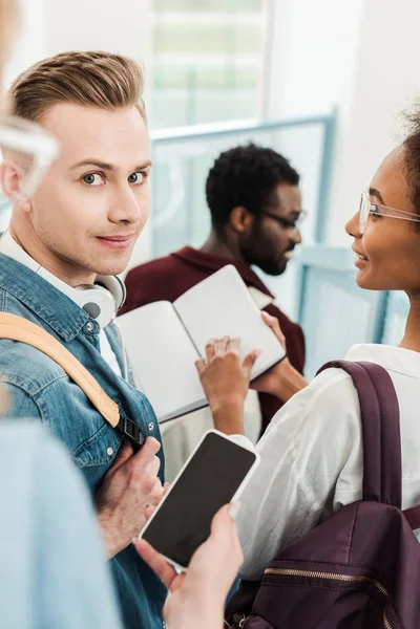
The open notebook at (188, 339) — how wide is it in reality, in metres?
0.23
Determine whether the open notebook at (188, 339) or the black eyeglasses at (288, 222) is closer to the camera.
open notebook
